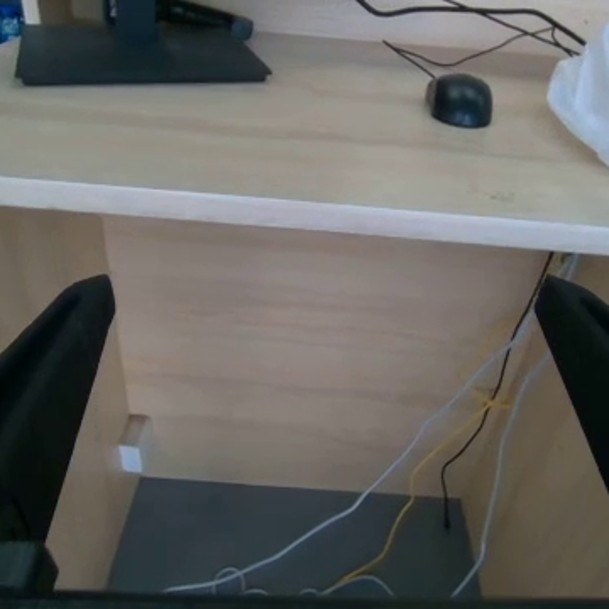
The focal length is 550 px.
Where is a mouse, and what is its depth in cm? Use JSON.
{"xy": [459, 102], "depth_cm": 45.2}
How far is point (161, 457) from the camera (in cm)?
119.5
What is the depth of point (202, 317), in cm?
94.3
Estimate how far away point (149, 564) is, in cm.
108.4
